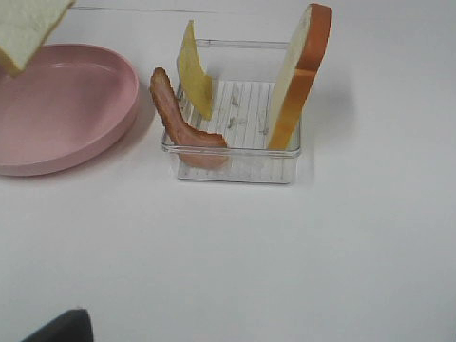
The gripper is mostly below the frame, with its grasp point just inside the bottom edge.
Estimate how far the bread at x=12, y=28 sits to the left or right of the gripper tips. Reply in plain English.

Estimate: 8.3 inches left.

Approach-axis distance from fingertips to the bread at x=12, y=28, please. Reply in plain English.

That'd be 13.5 inches.

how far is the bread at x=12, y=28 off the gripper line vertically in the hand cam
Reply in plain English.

Roughly 2.8 inches up.

